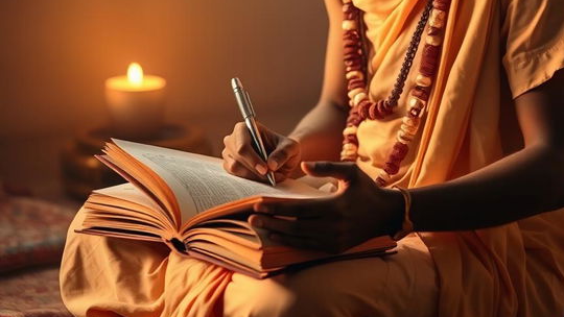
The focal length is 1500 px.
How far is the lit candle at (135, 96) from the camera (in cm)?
285.4
